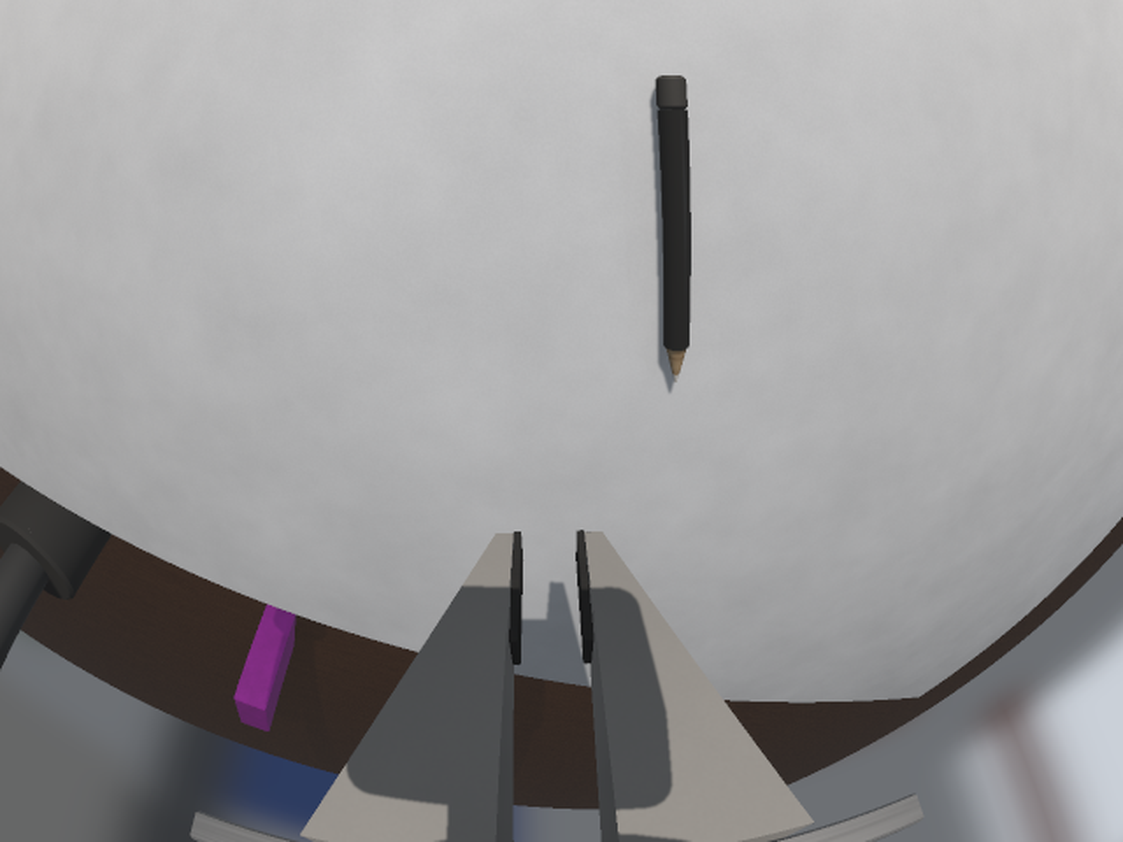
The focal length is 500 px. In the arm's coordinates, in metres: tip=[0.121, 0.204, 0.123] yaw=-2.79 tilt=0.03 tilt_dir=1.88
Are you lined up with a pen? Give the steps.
Pen: at (674, 214)
Where the gripper would land: (546, 406)
Gap right in the picture ≈ 0.036 m
Gap up in the picture ≈ 0.068 m
Picture right, in the arm's axes = (cos(yaw), sin(yaw)) = (cos(-2.79), sin(-2.79)) = (-0.939, -0.344)
Picture up, in the arm's axes = (-sin(yaw), cos(yaw)) = (0.344, -0.939)
Move = gap right × picture right + gap up × picture up = 0.036 × (-0.939, -0.344) + 0.068 × (0.344, -0.939) = (-0.010, -0.076) m
Target = tip + move = (0.121, 0.204) + (-0.010, -0.076) = (0.111, 0.128) m
Length of the move = √((-0.010)² + (-0.076)²) = 0.077 m
Lined up (within 0.02 m)? 0.077 ≥ 0.02, so no
